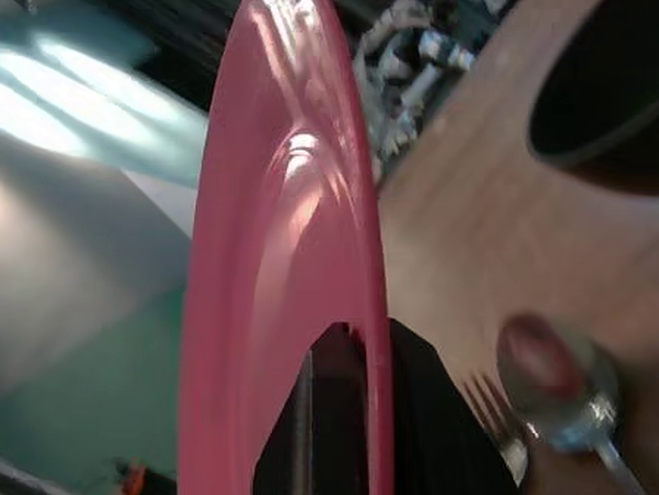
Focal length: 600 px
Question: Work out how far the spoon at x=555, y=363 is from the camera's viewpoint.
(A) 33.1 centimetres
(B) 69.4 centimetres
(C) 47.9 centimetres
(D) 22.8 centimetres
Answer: D

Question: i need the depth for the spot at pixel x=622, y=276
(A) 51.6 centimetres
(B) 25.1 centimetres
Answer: B

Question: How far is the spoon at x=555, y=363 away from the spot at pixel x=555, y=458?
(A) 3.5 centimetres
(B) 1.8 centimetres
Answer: A

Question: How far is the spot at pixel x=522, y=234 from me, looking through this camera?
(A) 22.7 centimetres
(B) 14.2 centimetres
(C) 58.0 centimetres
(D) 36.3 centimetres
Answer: D

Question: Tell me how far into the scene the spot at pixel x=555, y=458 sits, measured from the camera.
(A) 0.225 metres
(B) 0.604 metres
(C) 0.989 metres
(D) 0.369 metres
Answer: A

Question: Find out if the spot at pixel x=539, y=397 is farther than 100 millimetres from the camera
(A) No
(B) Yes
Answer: B

